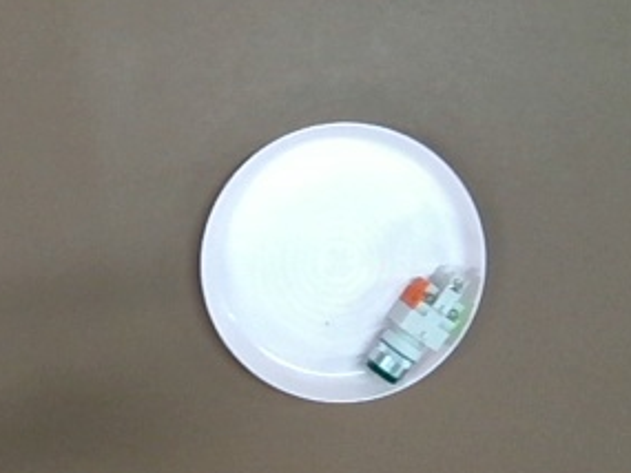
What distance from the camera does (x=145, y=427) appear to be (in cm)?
57.9

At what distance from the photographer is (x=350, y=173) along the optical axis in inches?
22.72

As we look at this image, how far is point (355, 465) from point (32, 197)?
0.29 meters

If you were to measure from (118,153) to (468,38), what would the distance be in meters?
0.24

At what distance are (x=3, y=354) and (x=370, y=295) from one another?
0.832 ft

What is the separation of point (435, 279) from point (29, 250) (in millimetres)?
270

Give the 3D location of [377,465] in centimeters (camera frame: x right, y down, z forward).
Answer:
(4.1, 15.8, 60.2)

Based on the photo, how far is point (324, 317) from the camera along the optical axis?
58.4 cm

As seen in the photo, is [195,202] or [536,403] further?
[536,403]

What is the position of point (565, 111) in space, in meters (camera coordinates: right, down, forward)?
(0.160, -0.081, 0.596)

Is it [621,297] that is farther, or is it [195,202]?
[621,297]

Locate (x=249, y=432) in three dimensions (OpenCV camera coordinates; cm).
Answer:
(-4.6, 13.5, 58.9)

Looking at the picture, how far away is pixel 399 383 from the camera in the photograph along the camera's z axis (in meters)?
0.58

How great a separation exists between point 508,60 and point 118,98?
0.837ft

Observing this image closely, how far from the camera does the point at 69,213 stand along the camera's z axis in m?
0.56

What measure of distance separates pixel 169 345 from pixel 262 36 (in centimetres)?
21.6

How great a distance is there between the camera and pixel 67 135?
0.56 metres

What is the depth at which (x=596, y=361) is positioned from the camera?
614mm

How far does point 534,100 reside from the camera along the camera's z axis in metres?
0.59

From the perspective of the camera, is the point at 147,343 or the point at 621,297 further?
the point at 621,297

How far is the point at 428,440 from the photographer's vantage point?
60.5cm
